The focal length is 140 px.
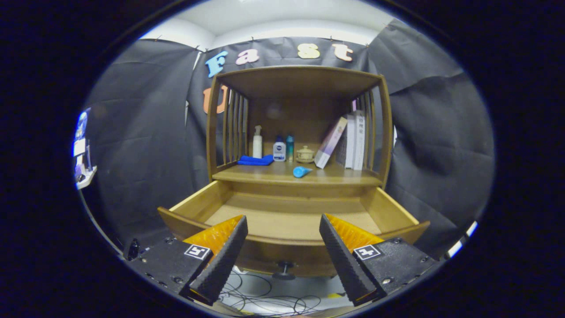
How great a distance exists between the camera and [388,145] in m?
0.329

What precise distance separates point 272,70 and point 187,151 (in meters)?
1.118

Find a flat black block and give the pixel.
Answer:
[170,265]

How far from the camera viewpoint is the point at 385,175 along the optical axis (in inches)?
13.55

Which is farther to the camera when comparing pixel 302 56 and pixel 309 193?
pixel 302 56

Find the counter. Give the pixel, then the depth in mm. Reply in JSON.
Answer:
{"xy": [344, 176], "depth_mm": 431}

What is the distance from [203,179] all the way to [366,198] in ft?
4.034

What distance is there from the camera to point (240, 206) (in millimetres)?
425

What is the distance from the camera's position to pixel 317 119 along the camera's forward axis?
0.676 metres

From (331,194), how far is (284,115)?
484 millimetres

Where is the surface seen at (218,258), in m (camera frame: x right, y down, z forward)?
(-0.043, 0.071, 0.060)

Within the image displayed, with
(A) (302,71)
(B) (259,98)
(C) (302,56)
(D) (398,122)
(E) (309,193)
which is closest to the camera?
(A) (302,71)

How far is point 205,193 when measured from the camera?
1.086ft

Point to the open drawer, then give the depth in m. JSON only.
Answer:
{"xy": [289, 221], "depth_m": 0.362}

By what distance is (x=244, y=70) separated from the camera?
359mm

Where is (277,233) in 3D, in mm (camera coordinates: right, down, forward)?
(-22, 203, 302)

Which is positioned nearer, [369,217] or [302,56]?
[369,217]

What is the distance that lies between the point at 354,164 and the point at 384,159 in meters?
0.174

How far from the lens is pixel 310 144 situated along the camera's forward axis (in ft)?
2.309

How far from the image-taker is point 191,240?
2.89 inches
